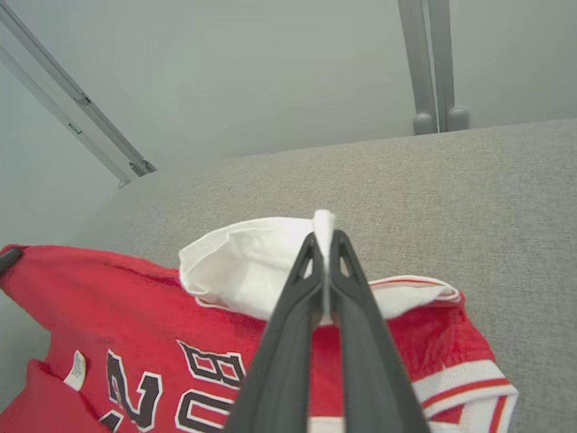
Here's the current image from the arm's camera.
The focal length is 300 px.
1. Need to know the nearer one: the spot at pixel <144, 207> or the spot at pixel <317, 178>.
spot at pixel <317, 178>
2. Depth of the spot at pixel <217, 116> from the viewer (inches)? Digits only.
32.8
3. So how far is the spot at pixel <317, 178> from the spot at pixel <144, 207> (inches)? Digits only.
12.2
